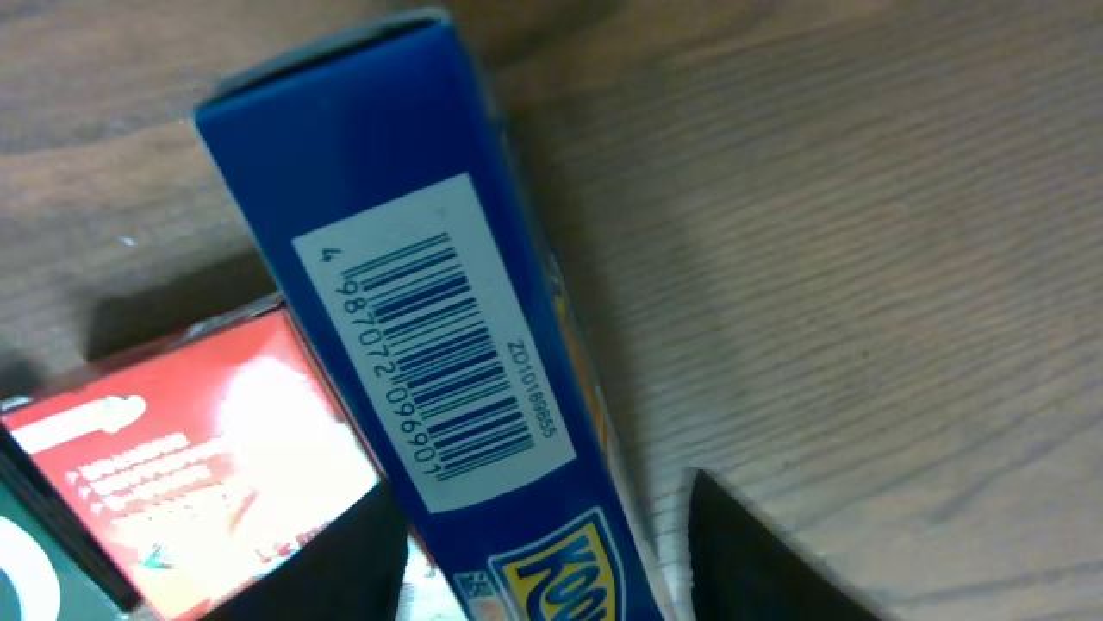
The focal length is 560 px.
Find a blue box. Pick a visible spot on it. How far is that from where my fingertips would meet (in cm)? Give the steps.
Where the fingertips would meet: pixel (545, 513), depth ~ 9.5 cm
Blue box: pixel (350, 131), depth ~ 5.2 cm
Forward = object depth - fingertip depth = 5.2 - 9.5 = -4.3 cm
Right of the fingertips ~ -1.8 cm
Down from the fingertips ~ -5.1 cm
Straight-line distance = sqrt(forward**2 + right**2 + down**2) = sqrt((-4.3)**2 + (-1.8)**2 + (-5.1)**2) = 6.9 cm
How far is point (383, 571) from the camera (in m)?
0.076
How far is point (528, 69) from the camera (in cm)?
14.5
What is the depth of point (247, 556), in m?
0.147
